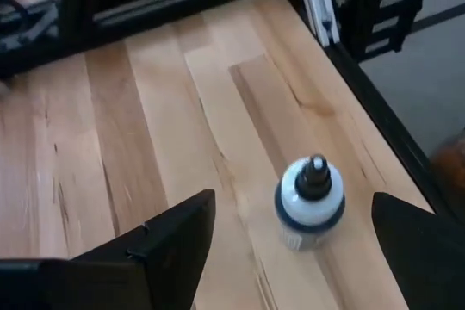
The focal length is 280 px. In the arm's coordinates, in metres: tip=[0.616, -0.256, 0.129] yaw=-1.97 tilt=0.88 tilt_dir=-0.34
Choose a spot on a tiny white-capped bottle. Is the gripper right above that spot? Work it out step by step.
Tiny white-capped bottle: pixel (309, 197)
Going straight down, the gripper lands at: (299, 218)
Offset right in the image ≈ 0.004 m
Offset up in the image ≈ 0.005 m
Image right, in the arm's axes = (cos(yaw), sin(yaw)) = (cos(-1.97), sin(-1.97)) = (-0.389, -0.921)
Image up, in the arm's axes = (-sin(yaw), cos(yaw)) = (0.921, -0.389)
Move = offset right × image right + offset up × image up = 0.004 × (-0.389, -0.921) + 0.005 × (0.921, -0.389) = (0.003, -0.006) m
Target = tip + move = (0.616, -0.256) + (0.003, -0.006) = (0.619, -0.262) m
Length of the move = √(0.003² + (-0.006)²) = 0.007 m
Lined up (within 0.02 m)? 0.007 < 0.02, so yes
